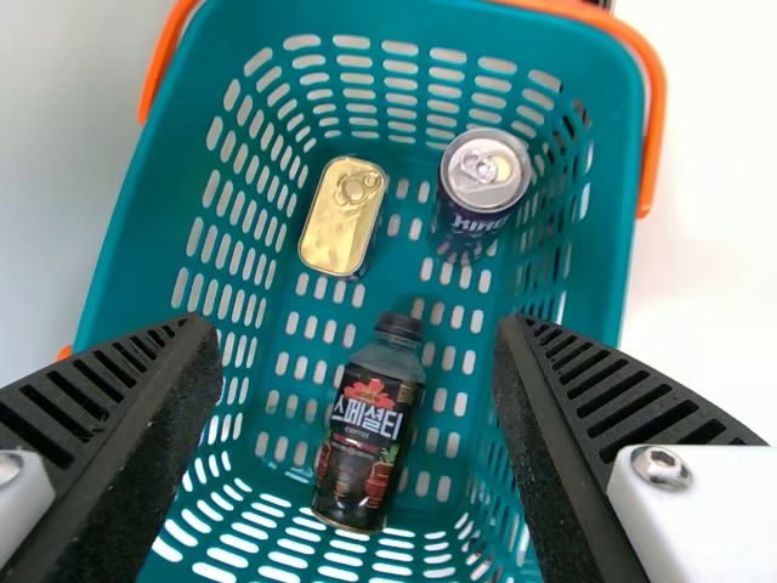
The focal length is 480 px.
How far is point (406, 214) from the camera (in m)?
0.444
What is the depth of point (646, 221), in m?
0.292
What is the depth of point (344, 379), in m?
0.362
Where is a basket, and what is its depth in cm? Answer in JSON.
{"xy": [302, 18], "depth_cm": 30.8}
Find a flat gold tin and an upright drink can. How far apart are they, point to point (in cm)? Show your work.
Flat gold tin: at (344, 215), depth ~ 39.4 cm
Upright drink can: at (483, 181), depth ~ 28.7 cm
Offset in the image plane ~ 9.5 cm
Depth offset = 39.4 - 28.7 = 10.7 cm
Distance = sqrt(offset in the image plane**2 + depth offset**2) = sqrt(9.5**2 + 10.7**2) = 14.3 cm
